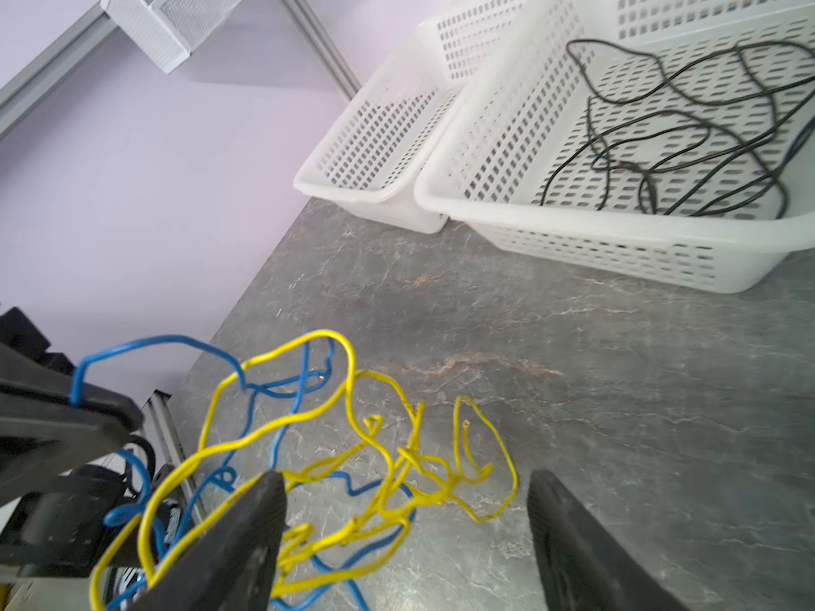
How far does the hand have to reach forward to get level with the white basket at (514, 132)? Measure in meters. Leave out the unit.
0.323
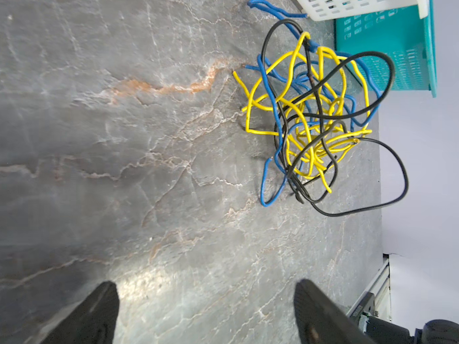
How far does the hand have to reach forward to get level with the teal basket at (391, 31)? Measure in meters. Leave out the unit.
0.266
